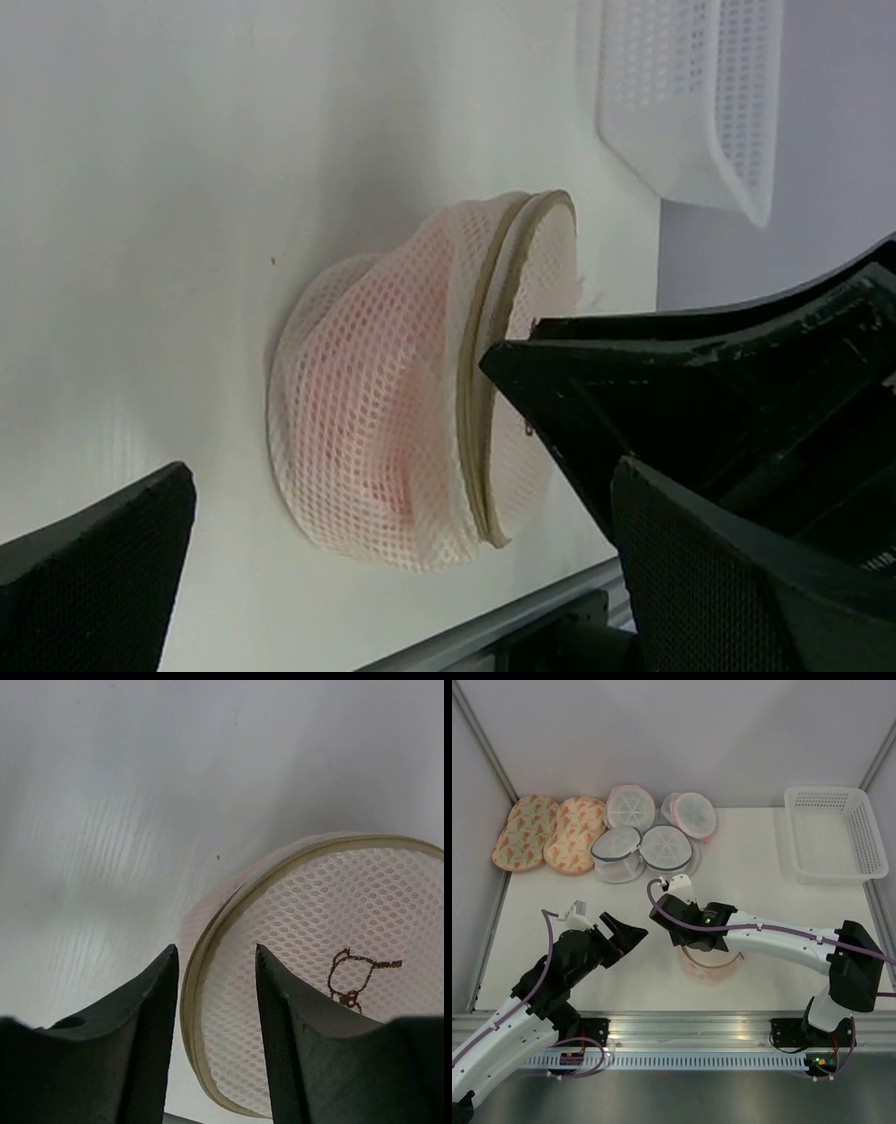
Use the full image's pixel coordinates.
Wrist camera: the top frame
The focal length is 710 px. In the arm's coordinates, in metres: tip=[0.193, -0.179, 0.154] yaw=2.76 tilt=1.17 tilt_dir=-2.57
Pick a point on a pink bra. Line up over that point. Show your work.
Pink bra: at (358, 374)
Going straight down, the gripper lands at: (39, 435)
Error right in the image ≈ 0.102 m
Error up in the image ≈ 0.018 m
Image right, in the arm's axes = (cos(yaw), sin(yaw)) = (cos(2.76), sin(2.76)) = (-0.928, 0.372)
Image up, in the arm's axes = (-sin(yaw), cos(yaw)) = (-0.372, -0.928)
Move = error right × image right + error up × image up = 0.102 × (-0.928, 0.372) + 0.018 × (-0.372, -0.928) = (-0.101, 0.021) m
Target = tip + move = (0.193, -0.179) + (-0.101, 0.021) = (0.092, -0.158) m
Distance to move = √((-0.101)² + 0.021²) = 0.103 m
Already lined up (within 0.02 m)? 0.103 ≥ 0.02, so no
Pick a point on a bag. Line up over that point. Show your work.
Bag: at (358, 474)
Going straight down, the gripper lands at: (39, 435)
Error right in the image ≈ 0.106 m
Error up in the image ≈ -0.022 m
Image right, in the arm's axes = (cos(yaw), sin(yaw)) = (cos(2.76), sin(2.76)) = (-0.928, 0.372)
Image up, in the arm's axes = (-sin(yaw), cos(yaw)) = (-0.372, -0.928)
Move = error right × image right + error up × image up = 0.106 × (-0.928, 0.372) + (-0.022) × (-0.372, -0.928) = (-0.090, 0.060) m
Target = tip + move = (0.193, -0.179) + (-0.090, 0.060) = (0.103, -0.119) m
Distance to move = √((-0.090)² + 0.060²) = 0.108 m
Already lined up (within 0.02 m)? 0.108 ≥ 0.02, so no
